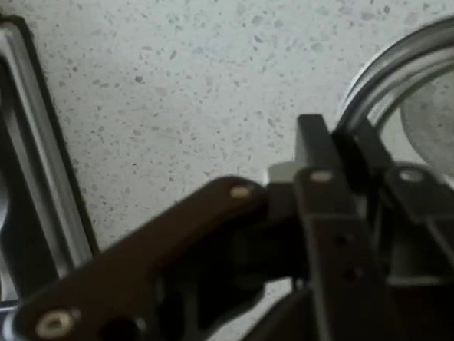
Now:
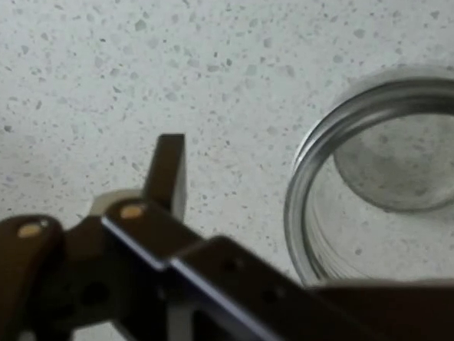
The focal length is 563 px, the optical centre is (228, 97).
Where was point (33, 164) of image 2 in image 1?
[162, 118]
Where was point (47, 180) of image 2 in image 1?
[176, 135]
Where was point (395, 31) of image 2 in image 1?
out of view
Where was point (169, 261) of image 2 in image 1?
on the gripper
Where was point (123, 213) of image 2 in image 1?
on the gripper
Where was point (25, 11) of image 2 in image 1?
out of view
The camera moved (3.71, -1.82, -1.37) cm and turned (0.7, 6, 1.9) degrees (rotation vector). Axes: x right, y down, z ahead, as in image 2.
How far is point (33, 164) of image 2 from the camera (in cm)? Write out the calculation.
Same point in image 1: (162, 118)
Lens distortion: small
Corrected for the turn = (162, 118) rotated by (-0.7, -6, -1.9) degrees = (102, 129)
Parallax in x = 102 - 33 = 69 px
Pixels from centre = 102 - 228 = -126 px
Depth = (focal length * move right - pixels from centre * move ahead) / parallax = (563 * 3.71 - (-126) * (-1.37)) / 69 = (2088.73 - 172.62) / 69 = 1916.11 / 69 = 27.8 cm
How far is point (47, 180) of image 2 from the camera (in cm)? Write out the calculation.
Same point in image 1: (176, 135)
Lens distortion: small
Corrected for the turn = (176, 135) rotated by (-0.7, -6, -1.9) degrees = (117, 145)
Parallax in x = 117 - 47 = 70 px
Pixels from centre = 117 - 228 = -111 px
Depth = (focal length * move right - pixels from centre * move ahead) / parallax = (563 * 3.71 - (-111) * (-1.37)) / 70 = (2088.73 - 152.07) / 70 = 1936.66 / 70 = 27.7 cm
